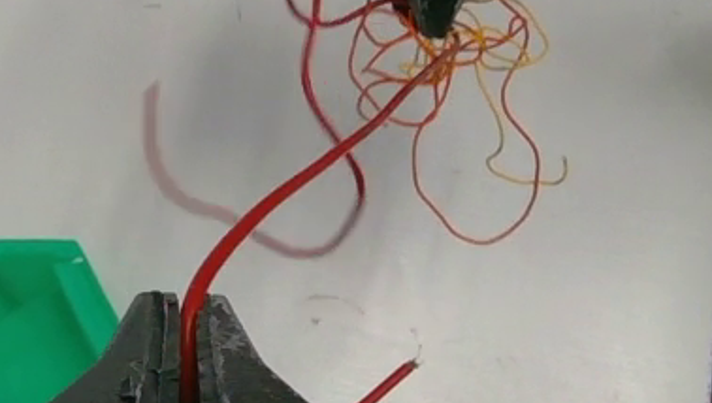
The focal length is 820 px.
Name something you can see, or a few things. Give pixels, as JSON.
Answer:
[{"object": "red cable", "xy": [274, 194]}]

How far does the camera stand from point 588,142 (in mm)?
590

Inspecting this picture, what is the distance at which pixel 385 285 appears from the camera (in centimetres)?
53.4

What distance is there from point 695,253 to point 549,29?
0.186 meters

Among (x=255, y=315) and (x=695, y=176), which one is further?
(x=695, y=176)

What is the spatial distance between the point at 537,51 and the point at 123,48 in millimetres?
301

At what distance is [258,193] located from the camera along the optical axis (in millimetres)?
554

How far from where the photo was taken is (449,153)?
578 mm

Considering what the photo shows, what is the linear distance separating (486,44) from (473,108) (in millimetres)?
53

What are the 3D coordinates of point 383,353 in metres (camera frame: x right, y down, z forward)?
(0.015, 0.094, 0.515)

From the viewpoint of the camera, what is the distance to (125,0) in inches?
24.24

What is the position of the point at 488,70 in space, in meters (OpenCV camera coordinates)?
(0.090, -0.093, 0.608)

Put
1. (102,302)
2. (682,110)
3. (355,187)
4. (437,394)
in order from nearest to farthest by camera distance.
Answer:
(102,302)
(437,394)
(355,187)
(682,110)

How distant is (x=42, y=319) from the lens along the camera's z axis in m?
0.499

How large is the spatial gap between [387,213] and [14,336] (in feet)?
0.841

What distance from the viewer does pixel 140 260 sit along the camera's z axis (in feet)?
1.728

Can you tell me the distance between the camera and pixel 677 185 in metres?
0.580

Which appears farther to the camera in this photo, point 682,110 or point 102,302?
point 682,110
